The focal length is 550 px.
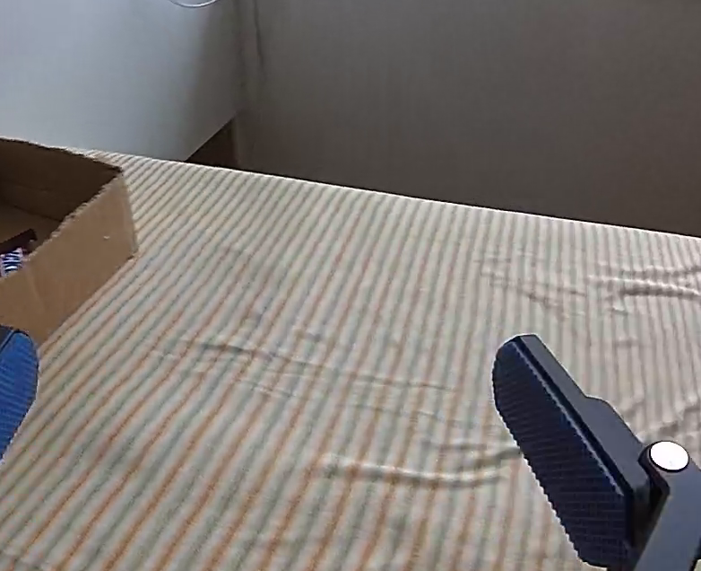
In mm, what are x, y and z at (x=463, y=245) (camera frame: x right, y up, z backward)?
(80, 26, -384)

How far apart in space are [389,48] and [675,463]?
2.532 ft

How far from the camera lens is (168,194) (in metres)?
0.423

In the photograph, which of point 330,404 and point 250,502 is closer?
point 250,502

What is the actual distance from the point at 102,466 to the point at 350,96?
2.298ft

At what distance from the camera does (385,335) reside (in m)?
0.319

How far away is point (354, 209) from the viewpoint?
41.3 centimetres

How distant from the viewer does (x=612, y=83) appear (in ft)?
2.258

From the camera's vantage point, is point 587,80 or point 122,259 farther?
point 587,80

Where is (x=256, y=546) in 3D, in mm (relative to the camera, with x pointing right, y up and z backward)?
(-35, -113, -215)

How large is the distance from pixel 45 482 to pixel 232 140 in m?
0.769

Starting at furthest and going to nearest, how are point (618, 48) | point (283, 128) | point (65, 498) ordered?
point (283, 128) > point (618, 48) > point (65, 498)

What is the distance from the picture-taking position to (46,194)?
37.1 centimetres

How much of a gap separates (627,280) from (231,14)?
0.688m

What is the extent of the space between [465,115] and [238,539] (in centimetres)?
69.9

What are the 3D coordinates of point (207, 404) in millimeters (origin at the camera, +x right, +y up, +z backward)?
(-70, -62, -272)

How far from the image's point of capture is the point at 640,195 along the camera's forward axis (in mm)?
776

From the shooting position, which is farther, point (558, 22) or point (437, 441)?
point (558, 22)

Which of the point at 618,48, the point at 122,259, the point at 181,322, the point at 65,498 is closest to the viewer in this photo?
the point at 65,498

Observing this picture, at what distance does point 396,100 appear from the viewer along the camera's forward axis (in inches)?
31.25

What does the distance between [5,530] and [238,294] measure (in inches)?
7.80

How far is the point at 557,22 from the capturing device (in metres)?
0.662

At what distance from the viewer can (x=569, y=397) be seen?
9.0 cm
